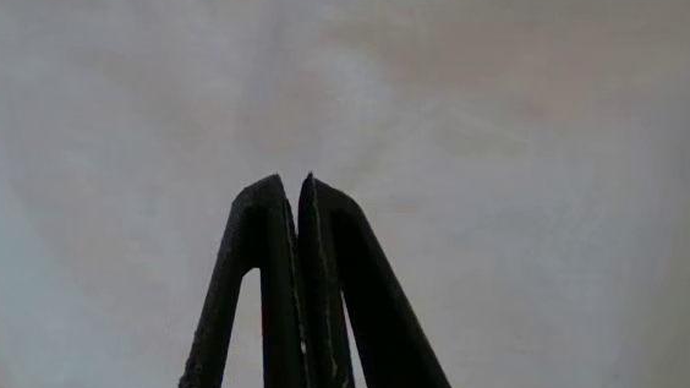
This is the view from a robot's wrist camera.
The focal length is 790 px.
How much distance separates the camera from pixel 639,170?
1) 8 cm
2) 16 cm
2) 16 cm
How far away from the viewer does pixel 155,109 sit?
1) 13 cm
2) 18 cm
2) 18 cm
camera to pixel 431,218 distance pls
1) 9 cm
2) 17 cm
2) 17 cm
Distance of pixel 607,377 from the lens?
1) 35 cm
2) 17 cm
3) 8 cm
2) 17 cm
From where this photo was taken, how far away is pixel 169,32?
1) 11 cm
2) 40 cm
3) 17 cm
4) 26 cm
3) 17 cm
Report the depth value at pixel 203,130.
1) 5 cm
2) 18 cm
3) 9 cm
2) 18 cm
